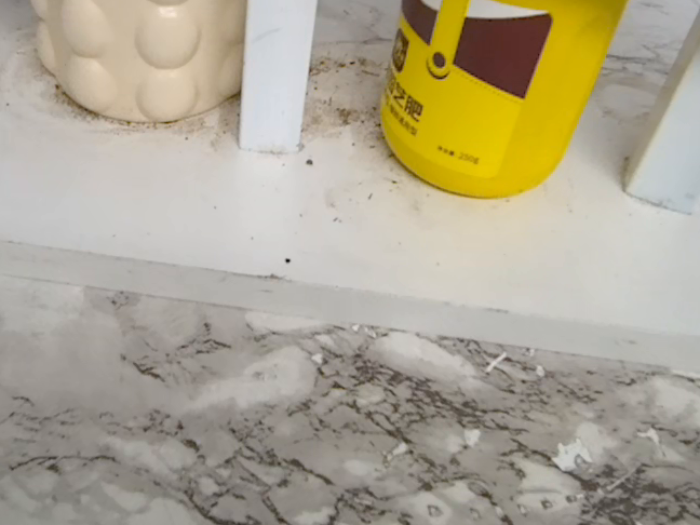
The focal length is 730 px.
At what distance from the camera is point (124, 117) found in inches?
10.99

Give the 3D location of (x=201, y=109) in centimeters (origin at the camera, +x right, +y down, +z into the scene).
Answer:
(-6.2, -5.9, 28.9)

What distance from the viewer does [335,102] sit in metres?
0.316

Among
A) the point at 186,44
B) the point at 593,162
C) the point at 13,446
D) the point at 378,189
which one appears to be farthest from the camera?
the point at 593,162

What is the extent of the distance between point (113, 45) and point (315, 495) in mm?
161

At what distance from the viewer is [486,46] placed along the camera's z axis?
24.0 cm

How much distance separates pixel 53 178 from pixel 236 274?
0.259 ft

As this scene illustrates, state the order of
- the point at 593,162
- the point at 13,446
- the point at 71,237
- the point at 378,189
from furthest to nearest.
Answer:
the point at 593,162 > the point at 378,189 > the point at 71,237 > the point at 13,446

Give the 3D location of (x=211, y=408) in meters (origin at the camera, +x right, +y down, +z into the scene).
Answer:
(-0.045, 0.042, 0.229)

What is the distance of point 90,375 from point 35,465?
1.21 inches

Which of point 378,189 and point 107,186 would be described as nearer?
point 107,186

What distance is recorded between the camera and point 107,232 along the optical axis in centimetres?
24.5

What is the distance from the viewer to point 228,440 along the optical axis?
0.734 feet

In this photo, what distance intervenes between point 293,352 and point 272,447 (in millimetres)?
33

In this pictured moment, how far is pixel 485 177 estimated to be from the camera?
27.6 centimetres

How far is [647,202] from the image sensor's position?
0.306 m

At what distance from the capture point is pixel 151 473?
21.2cm

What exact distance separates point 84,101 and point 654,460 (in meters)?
0.229

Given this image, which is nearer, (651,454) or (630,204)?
(651,454)

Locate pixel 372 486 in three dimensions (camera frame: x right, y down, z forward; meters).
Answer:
(0.004, 0.060, 0.225)

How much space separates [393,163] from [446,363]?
0.079m

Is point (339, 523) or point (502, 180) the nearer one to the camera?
point (339, 523)

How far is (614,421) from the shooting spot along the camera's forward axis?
0.840 ft
